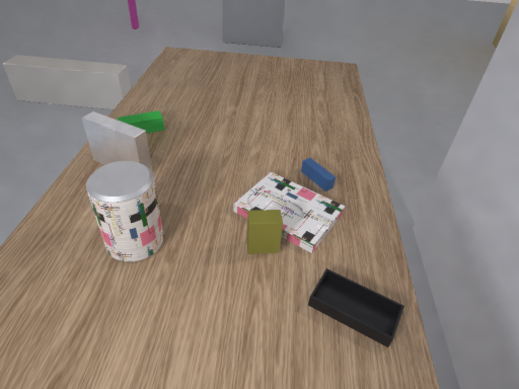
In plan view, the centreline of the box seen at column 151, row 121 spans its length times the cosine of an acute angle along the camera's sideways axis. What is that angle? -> 25 degrees.
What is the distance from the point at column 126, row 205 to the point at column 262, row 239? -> 170 millimeters.
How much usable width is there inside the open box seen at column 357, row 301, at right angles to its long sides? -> 43 millimeters.
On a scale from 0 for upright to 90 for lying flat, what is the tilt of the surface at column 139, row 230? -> 0 degrees.
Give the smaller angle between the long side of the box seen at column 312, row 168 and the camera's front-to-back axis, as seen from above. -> 38 degrees.
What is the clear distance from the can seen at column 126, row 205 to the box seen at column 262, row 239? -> 112 millimeters.
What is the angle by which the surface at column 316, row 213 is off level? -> 0 degrees.
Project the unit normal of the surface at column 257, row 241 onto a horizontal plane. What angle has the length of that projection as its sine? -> 90 degrees.
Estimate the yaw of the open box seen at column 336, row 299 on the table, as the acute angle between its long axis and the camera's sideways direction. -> 31 degrees.
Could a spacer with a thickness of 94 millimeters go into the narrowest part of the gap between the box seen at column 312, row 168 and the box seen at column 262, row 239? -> Yes.
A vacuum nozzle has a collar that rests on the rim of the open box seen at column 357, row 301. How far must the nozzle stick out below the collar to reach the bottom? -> 15 millimeters.
